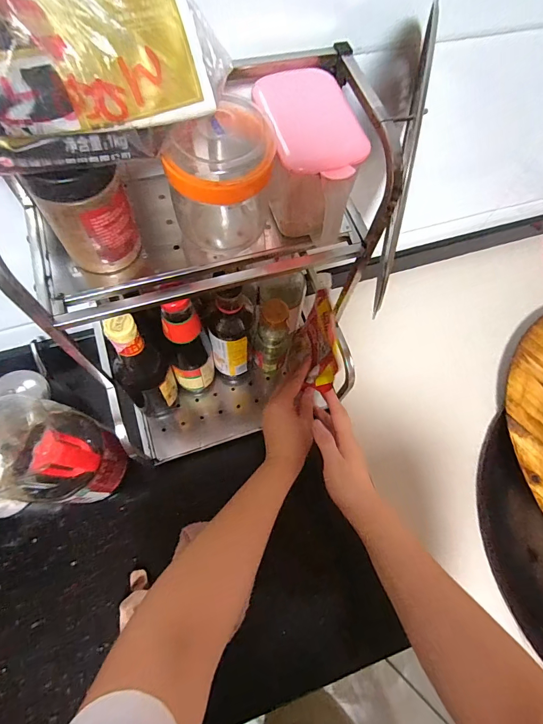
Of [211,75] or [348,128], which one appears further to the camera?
[348,128]

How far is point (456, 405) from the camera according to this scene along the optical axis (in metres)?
0.70

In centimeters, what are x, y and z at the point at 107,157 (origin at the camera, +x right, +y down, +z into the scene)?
(-10.6, -13.3, 24.4)

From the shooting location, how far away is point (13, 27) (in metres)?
0.18

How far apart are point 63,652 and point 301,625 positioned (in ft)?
1.06

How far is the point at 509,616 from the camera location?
53.3 cm

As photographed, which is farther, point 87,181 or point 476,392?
point 476,392

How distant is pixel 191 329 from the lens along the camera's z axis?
0.44m

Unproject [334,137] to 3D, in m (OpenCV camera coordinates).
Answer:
(0.050, -0.179, 0.300)

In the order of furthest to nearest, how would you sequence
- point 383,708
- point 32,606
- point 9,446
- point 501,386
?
point 383,708 > point 501,386 > point 32,606 > point 9,446

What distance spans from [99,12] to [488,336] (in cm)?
77.0

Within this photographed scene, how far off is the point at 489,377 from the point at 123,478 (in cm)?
64.4

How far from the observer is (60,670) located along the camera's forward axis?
1.581 ft

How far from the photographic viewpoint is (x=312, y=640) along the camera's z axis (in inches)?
21.79

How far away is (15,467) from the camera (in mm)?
471

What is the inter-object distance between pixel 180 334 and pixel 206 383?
0.481 feet

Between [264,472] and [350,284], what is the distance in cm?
23.9

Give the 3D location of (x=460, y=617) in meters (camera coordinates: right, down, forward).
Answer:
(0.179, 0.242, 0.357)

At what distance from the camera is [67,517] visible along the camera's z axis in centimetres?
53.9

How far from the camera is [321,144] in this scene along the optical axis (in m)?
0.30

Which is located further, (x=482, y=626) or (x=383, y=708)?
(x=383, y=708)

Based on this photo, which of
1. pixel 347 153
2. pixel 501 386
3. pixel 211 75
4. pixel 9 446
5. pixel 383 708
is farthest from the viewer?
pixel 383 708

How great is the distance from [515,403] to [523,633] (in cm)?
33.1
